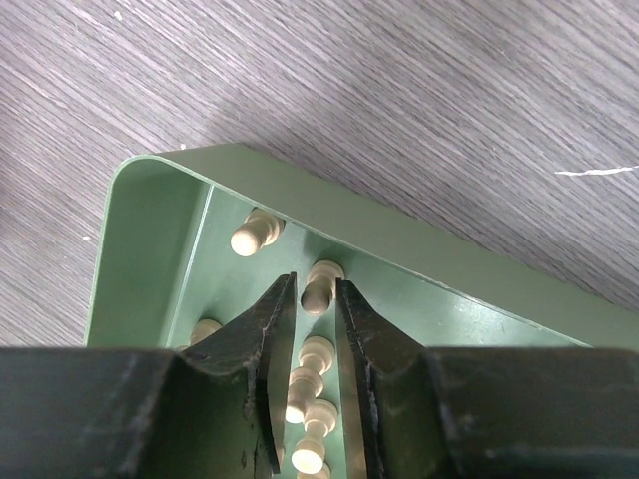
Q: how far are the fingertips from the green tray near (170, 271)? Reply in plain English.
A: The gap between the jaw tips and the green tray near (170, 271) is about 6.7 cm.
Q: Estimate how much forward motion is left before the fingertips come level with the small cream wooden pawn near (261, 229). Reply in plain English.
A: The remaining forward travel before the fingers are even with the small cream wooden pawn near (261, 229) is 1.5 cm.
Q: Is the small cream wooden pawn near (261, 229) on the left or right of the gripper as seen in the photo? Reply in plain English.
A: Horizontally, the small cream wooden pawn near (261, 229) is offset from the gripper to the left.
